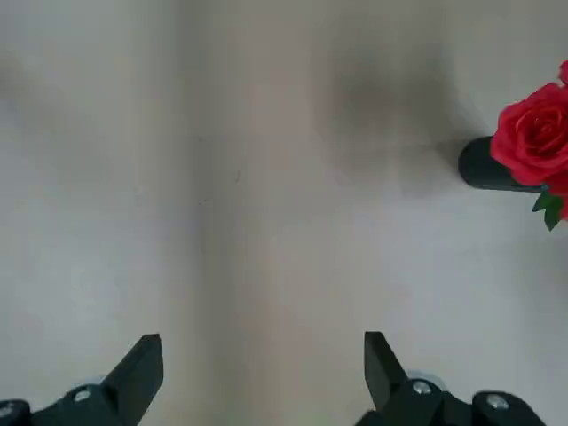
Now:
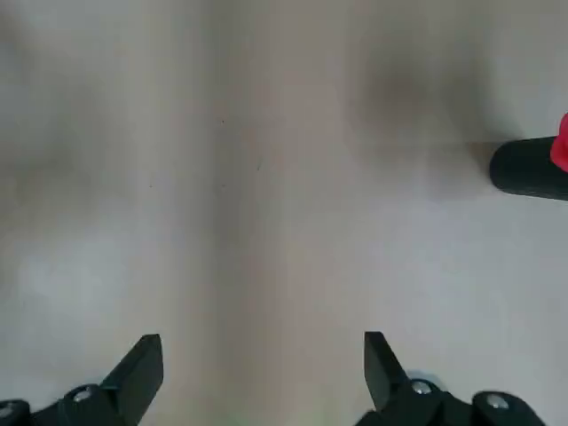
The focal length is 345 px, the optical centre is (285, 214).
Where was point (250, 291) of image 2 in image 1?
[238, 301]
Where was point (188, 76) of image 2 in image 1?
[163, 100]
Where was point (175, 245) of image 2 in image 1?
[162, 261]
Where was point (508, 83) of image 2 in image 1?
[468, 84]
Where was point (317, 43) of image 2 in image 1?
[283, 60]
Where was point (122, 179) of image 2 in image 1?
[107, 202]
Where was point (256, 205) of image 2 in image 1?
[237, 217]
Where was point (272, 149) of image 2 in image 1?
[248, 163]
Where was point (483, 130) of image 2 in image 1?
[449, 130]
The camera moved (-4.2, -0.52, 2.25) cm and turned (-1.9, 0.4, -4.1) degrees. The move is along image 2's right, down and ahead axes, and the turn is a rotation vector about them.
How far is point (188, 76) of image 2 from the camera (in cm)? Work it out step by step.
In image 1: (163, 100)
Lens distortion: small
With the camera's turn undone = (163, 100) rotated by (1.9, -0.4, 4.1) degrees = (168, 78)
Parallax in x = 168 - 188 = -20 px
Pixels from centre = 168 - 285 = -117 px
Depth = (focal length * move right - pixels from centre * move ahead) / parallax = (345 * (-4.2) - (-117) * 2.25) / (-20) = (-1449 - (-263.25)) / (-20) = -1185.75 / (-20) = 59.3 cm
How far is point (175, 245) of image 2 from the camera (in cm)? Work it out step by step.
In image 1: (162, 261)
Lens distortion: small
With the camera's turn undone = (162, 261) rotated by (1.9, -0.4, 4.1) degrees = (157, 241)
Parallax in x = 157 - 175 = -18 px
Pixels from centre = 157 - 285 = -128 px
Depth = (focal length * move right - pixels from centre * move ahead) / parallax = (345 * (-4.2) - (-128) * 2.25) / (-18) = (-1449 - (-288)) / (-18) = -1161 / (-18) = 64.5 cm
